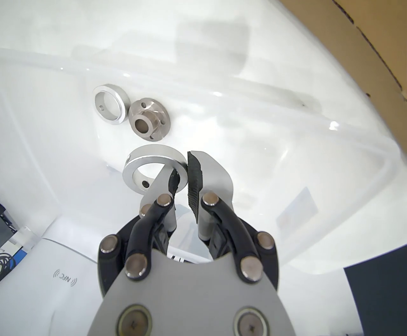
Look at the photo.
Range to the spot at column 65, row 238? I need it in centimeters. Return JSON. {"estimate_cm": 26.4}
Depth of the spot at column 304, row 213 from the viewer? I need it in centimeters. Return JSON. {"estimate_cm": 22.8}
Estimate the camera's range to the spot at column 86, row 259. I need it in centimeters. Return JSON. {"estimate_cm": 25.6}
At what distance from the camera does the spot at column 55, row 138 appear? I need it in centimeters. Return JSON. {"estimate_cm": 27.5}
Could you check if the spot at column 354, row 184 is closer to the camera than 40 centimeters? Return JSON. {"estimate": true}
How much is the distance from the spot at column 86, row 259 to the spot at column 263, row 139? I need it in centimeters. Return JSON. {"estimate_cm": 34.0}
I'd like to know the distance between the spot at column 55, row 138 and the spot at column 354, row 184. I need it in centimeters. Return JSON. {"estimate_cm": 47.7}
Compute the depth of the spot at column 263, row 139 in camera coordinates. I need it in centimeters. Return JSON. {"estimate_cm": 18.1}
